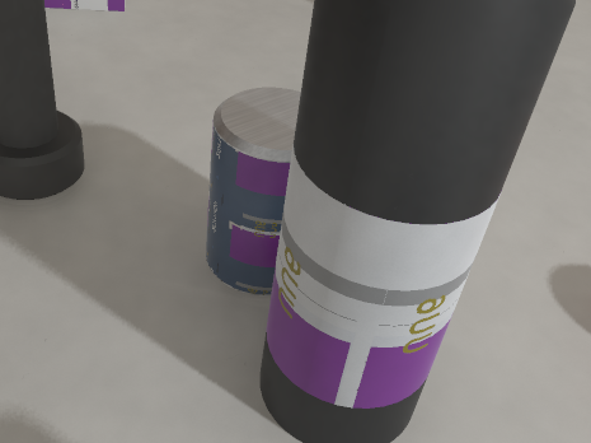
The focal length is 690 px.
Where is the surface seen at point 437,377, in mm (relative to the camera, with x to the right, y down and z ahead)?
(82, 90, 398)

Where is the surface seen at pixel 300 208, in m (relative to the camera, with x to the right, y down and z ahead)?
(0.002, -0.005, 0.279)

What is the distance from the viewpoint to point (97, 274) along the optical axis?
427mm

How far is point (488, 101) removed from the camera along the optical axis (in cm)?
22.3

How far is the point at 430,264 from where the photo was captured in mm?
269

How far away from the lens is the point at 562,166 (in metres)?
0.591

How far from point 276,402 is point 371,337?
0.281ft

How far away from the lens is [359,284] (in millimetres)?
277

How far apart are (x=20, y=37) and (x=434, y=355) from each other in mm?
301

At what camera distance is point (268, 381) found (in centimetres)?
35.7

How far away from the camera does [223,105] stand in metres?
0.388

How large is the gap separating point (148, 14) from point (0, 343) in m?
0.443

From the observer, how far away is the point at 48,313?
0.398 meters

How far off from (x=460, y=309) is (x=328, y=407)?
0.148 m

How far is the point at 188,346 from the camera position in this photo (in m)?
0.393

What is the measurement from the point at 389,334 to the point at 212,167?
154mm

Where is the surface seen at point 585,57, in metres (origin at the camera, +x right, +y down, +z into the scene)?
(0.324, -0.183, 0.772)
